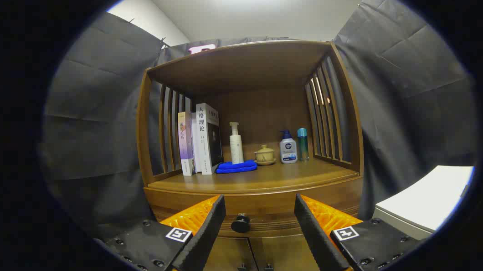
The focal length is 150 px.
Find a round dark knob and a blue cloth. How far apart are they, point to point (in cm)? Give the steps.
Round dark knob: pixel (241, 223), depth ≈ 22.0 cm
Blue cloth: pixel (227, 168), depth ≈ 45.6 cm
Difference across the image ≈ 9.8 cm
Depth difference = 45.6 - 22.0 = 23.6 cm
Distance = sqrt(difference across the image^2 + depth difference^2) = sqrt(9.8^2 + 23.6^2) = 25.6 cm
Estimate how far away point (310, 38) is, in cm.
166.4
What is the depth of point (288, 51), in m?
0.324
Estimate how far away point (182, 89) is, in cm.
49.5
